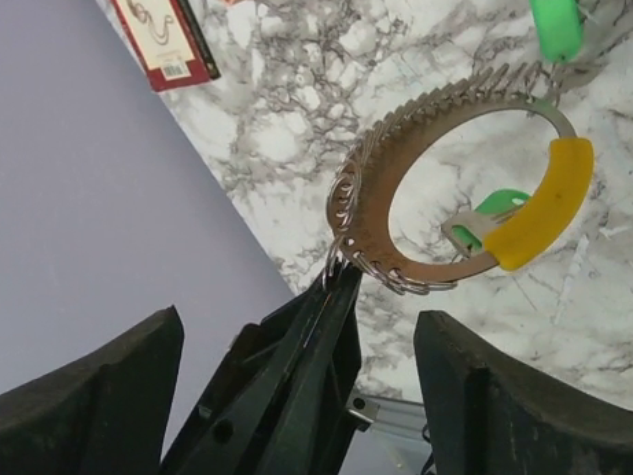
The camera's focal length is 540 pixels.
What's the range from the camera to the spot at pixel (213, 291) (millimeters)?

about 754 mm

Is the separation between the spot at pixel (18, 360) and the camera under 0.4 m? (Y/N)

N

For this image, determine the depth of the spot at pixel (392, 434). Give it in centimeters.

about 77.3 cm

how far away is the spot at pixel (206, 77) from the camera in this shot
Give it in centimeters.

about 56.6 cm

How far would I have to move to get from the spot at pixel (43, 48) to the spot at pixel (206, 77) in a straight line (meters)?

about 0.294 m

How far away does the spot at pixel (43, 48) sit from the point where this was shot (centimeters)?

about 71.1 cm

